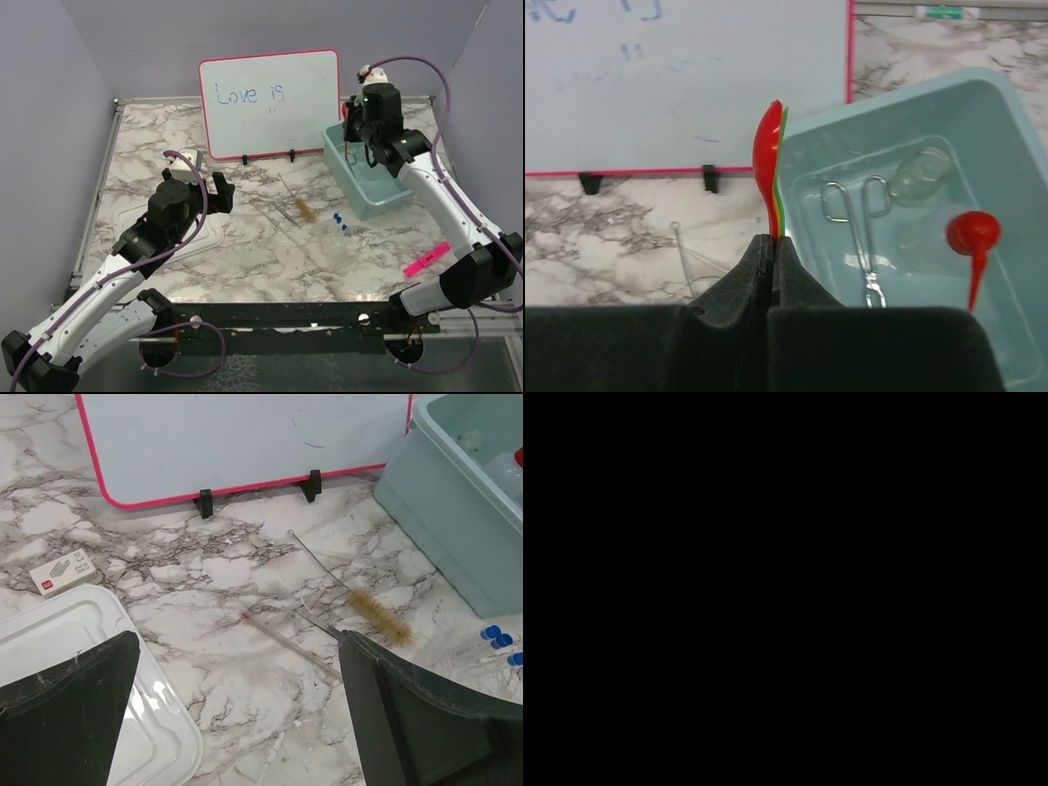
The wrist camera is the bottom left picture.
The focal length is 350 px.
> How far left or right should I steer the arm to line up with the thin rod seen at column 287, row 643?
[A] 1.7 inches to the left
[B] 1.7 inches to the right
B
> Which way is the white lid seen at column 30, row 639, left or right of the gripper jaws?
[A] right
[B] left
B
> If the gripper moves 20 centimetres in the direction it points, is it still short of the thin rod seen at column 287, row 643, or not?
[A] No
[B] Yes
A
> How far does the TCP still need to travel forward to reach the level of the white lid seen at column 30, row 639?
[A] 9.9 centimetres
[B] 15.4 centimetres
A
